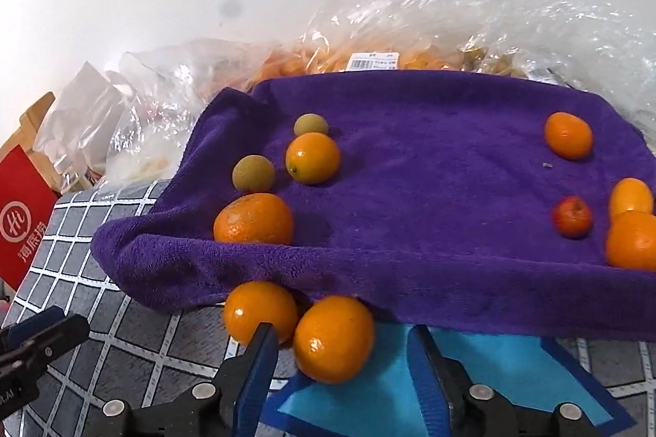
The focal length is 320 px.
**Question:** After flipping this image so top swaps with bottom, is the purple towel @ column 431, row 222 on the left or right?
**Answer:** right

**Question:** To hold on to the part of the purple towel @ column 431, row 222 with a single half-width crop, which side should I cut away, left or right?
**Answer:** left

